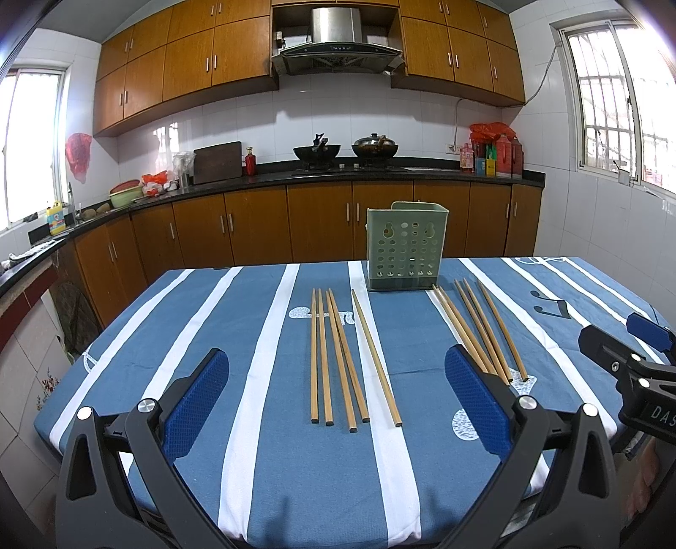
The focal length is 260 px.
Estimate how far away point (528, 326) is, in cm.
32.1
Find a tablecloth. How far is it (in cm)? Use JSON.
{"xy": [190, 317], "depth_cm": 38.1}
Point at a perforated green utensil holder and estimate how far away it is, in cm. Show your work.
Pixel: (404, 249)
Opposite edges: (407, 201), (407, 290)
Apparent size = 290 - 201 = 89 px
True size ≈ 15.7 cm
Depth = focal length · true size / apparent size = 260 · 15.7 / 89 = 45.9 cm
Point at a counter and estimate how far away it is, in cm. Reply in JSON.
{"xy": [254, 181], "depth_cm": 145.3}
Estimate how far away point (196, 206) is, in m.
1.397
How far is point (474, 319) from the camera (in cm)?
34.9
